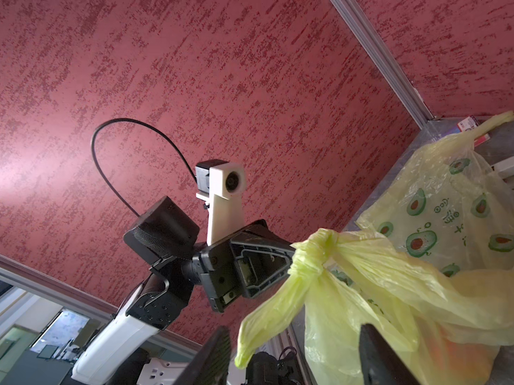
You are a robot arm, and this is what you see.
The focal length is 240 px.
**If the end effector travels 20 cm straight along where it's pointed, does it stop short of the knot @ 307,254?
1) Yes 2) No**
2

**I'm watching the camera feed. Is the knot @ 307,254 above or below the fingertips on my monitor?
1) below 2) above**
2

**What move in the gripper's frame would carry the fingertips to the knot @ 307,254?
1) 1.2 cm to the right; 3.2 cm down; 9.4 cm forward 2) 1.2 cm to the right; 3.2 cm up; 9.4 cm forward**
1

